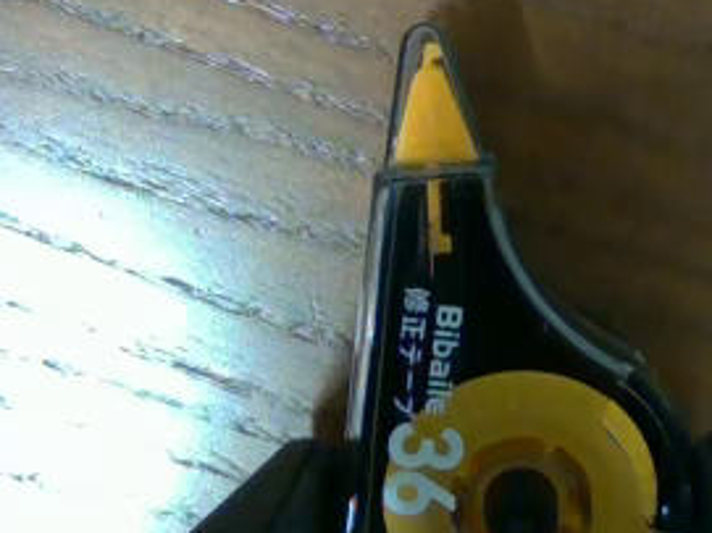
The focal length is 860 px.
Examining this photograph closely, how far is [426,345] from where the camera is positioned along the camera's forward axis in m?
0.083

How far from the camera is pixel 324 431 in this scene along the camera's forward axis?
0.105 meters

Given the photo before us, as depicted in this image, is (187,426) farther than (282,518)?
Yes

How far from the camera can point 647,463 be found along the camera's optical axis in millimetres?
81

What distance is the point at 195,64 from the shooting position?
93 millimetres

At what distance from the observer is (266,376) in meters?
0.103

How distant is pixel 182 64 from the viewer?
0.306 feet

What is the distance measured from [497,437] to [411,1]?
0.148 feet

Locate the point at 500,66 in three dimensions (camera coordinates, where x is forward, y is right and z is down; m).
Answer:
(0.088, 0.015, -0.021)

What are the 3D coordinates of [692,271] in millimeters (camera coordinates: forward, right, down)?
(93, 38, 1)

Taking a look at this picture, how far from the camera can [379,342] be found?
84 mm

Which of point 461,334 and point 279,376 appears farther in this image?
point 279,376

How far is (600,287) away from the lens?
0.095 m

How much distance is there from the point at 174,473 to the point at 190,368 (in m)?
0.014

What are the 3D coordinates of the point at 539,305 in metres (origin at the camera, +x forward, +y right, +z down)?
(0.082, 0.018, 0.004)

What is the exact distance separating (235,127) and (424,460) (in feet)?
0.132

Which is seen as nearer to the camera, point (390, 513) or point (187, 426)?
point (390, 513)

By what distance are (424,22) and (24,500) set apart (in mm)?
74

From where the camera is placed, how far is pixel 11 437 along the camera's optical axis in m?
0.110

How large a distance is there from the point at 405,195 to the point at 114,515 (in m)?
0.057
